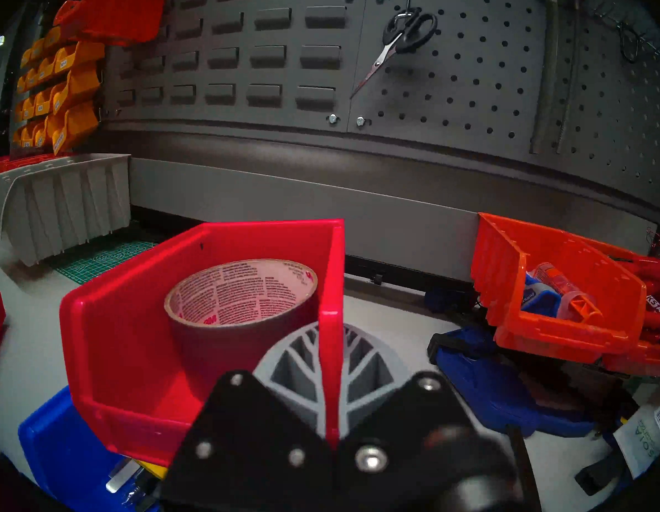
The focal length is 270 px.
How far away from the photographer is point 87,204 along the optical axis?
14.08 inches

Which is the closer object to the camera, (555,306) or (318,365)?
(318,365)

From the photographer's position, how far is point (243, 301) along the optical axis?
183 mm

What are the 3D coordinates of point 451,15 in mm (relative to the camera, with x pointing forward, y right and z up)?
(251, 137, 271)

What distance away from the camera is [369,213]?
32.3cm

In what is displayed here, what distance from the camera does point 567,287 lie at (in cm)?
19.7

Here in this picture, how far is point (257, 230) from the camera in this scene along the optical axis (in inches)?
7.72

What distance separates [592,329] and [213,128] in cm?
48.2

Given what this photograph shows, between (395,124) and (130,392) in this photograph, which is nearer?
(130,392)

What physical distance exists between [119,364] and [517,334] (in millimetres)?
235

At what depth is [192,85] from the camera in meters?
0.365

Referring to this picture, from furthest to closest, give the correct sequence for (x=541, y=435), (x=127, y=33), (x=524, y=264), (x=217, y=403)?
(x=127, y=33) → (x=541, y=435) → (x=524, y=264) → (x=217, y=403)

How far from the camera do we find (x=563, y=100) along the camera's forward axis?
0.797 ft

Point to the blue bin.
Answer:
[62, 453]

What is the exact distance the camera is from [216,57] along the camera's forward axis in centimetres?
34.1

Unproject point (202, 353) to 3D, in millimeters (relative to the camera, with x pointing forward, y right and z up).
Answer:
(119, -59, -45)

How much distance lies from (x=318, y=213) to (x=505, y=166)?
0.230 meters

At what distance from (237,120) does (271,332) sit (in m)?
0.350
